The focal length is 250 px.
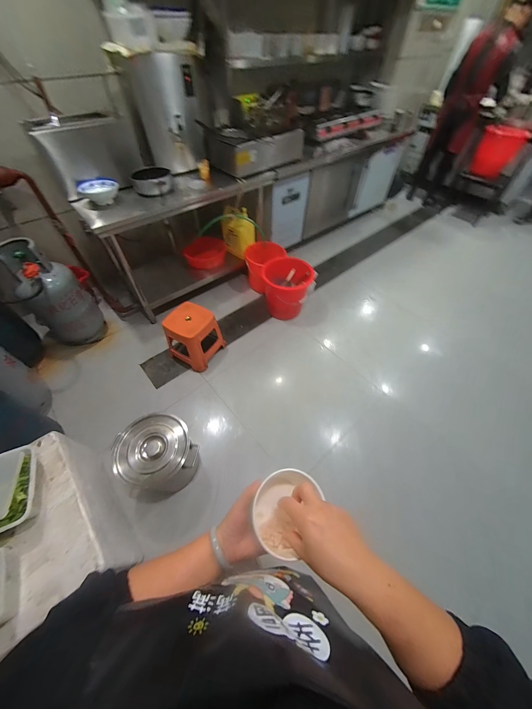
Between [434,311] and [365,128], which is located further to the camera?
[365,128]

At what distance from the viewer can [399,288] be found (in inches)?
74.95

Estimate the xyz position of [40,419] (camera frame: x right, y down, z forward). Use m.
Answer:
(-0.999, 0.289, 1.099)

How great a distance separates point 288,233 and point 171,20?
1252 millimetres

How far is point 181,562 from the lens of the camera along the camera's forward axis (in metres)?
0.361

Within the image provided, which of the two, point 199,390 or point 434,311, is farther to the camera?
point 434,311

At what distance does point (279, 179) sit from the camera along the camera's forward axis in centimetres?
168.3

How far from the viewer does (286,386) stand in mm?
1580

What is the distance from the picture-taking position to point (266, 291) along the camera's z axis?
68.67 inches

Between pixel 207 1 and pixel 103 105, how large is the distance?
0.820 m

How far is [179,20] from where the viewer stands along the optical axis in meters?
1.145

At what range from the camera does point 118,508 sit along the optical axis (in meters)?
1.080

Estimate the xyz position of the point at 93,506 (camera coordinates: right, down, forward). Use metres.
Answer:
(-0.644, 0.566, 0.926)

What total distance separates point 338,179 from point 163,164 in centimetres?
138.5

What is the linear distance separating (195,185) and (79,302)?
0.985 meters

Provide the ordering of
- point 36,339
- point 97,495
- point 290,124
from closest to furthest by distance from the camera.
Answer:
point 97,495 < point 36,339 < point 290,124

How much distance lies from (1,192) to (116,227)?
2.119 feet

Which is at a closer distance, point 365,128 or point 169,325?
point 169,325

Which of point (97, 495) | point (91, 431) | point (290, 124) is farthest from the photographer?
point (290, 124)

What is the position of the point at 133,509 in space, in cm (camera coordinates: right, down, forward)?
(-60.3, 70.2, 112.7)

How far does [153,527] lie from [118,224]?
1.483 meters

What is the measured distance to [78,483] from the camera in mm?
912

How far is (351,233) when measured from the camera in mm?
2485
